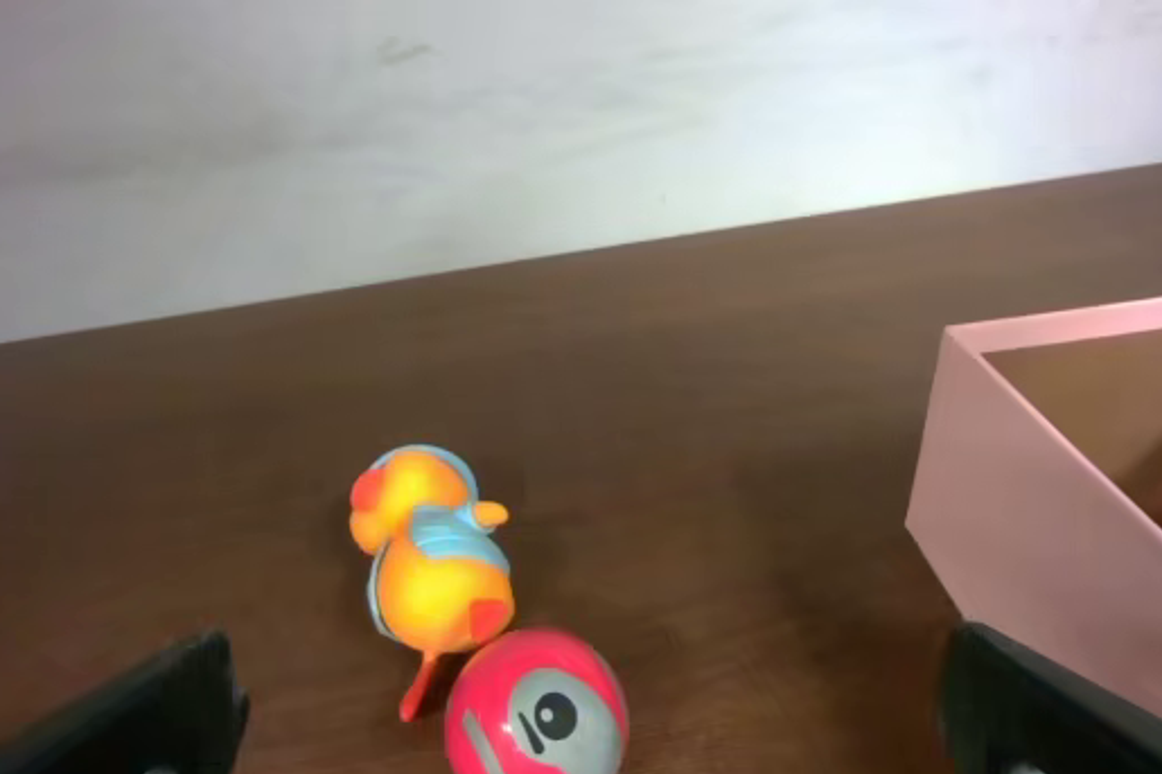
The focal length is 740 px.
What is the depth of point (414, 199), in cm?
58.8
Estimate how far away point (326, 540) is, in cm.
35.9
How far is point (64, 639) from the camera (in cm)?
32.2
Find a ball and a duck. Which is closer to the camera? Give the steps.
Ball: at (533, 720), depth ≈ 21.3 cm
Duck: at (425, 563), depth ≈ 27.3 cm
Depths: 21.3 < 27.3
Closer: ball
